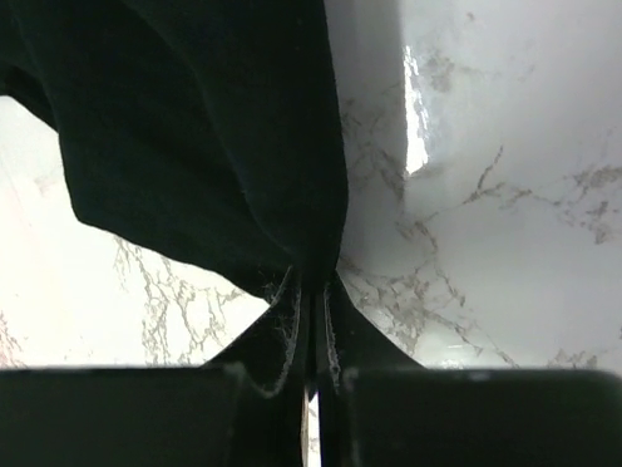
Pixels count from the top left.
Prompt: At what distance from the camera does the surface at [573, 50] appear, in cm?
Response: 9.5 centimetres

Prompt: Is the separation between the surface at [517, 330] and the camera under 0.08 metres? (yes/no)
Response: no

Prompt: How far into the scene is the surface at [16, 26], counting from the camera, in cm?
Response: 17.2 centimetres

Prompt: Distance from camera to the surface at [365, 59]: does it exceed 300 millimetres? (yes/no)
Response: no

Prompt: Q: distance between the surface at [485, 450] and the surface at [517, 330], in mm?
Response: 107 millimetres

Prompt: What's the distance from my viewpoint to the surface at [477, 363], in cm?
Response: 13.9 centimetres

